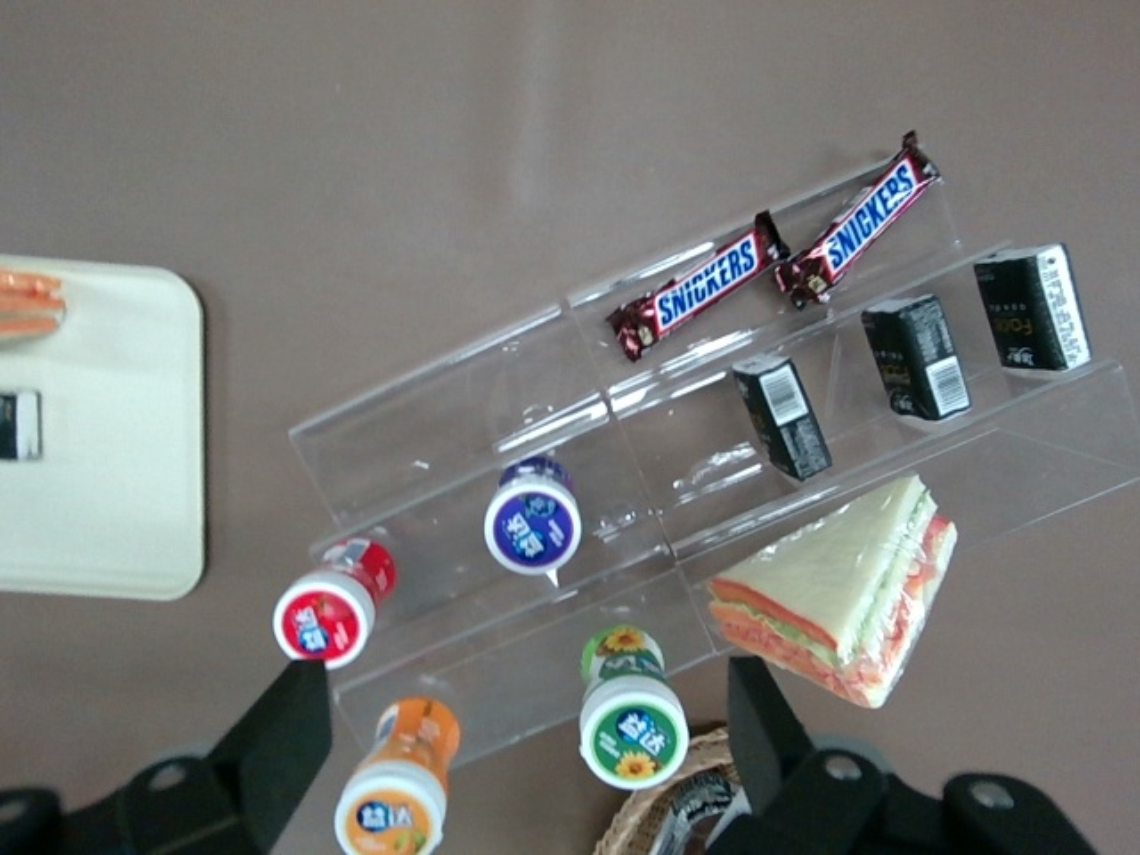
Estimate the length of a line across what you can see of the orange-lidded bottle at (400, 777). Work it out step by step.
Physical size ≈ 4.9 cm
Edges: (354, 769), (447, 786)
Size in the image = √((447 - 354)² + (786 - 769)²) = 95 px
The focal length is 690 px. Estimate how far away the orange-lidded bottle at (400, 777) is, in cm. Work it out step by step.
Depth = focal length × physical size / size in the image = 690 × 4.9 / 95 = 35.6 cm
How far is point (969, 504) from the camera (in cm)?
49.4
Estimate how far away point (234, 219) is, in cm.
52.7
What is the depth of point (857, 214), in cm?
48.9
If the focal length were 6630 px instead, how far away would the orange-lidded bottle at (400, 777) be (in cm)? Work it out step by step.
Depth = focal length × physical size / size in the image = 6630 × 4.9 / 95 = 342.0 cm
